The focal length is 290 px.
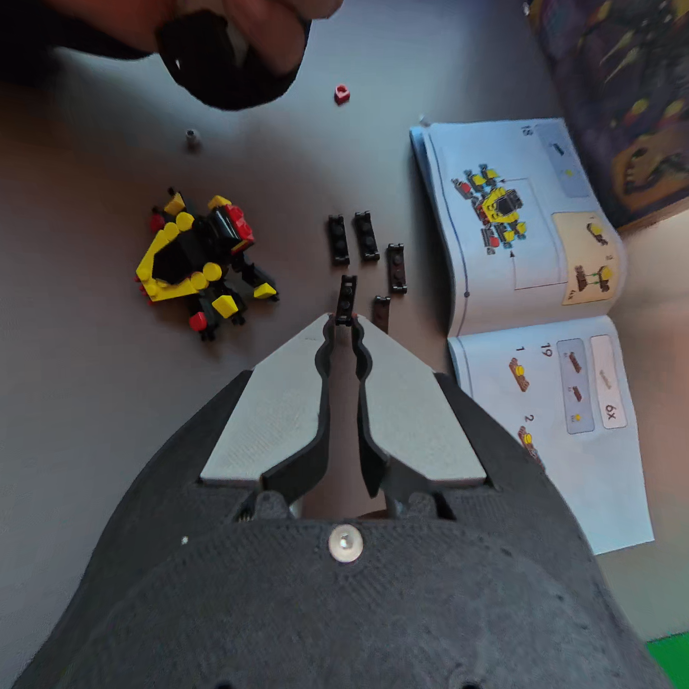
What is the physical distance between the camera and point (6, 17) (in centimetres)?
11.1

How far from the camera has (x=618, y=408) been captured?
17.0 cm

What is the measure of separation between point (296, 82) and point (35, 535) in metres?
0.273

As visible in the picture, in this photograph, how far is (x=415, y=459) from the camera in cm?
6.8

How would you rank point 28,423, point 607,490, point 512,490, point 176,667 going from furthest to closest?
point 607,490
point 28,423
point 512,490
point 176,667

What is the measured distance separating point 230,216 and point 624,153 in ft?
0.702

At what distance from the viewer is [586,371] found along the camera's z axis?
0.169 m

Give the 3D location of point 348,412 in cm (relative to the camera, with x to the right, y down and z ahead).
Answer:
(0.2, 3.7, 15.7)

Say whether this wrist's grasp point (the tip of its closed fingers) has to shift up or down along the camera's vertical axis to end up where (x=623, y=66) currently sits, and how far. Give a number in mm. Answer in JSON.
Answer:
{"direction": "up", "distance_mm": 130}

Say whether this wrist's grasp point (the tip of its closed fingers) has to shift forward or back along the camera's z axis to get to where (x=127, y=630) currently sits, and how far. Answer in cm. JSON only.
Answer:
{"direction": "back", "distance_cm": 11.2}

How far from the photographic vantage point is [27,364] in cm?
14.2

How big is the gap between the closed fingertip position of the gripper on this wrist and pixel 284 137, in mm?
110

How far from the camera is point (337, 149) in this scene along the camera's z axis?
0.168 metres

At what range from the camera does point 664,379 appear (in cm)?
17.8

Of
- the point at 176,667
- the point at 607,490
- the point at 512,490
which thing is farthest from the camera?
the point at 607,490

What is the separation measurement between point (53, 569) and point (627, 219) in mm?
354

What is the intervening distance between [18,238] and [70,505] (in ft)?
0.443

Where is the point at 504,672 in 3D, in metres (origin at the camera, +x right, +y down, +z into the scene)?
(0.021, 0.042, 0.037)

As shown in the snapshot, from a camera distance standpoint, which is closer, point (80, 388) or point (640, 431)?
point (80, 388)

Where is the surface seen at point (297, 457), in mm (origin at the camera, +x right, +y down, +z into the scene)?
(-11, 27, 68)

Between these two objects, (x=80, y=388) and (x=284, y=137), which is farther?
(x=284, y=137)

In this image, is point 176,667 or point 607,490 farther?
point 607,490

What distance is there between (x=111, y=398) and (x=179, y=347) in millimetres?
41

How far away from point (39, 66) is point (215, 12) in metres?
0.137

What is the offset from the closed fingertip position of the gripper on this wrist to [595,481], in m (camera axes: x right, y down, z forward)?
(0.145, 0.093, 0.014)

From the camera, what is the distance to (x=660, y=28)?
5.28 inches

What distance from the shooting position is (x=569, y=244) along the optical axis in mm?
158
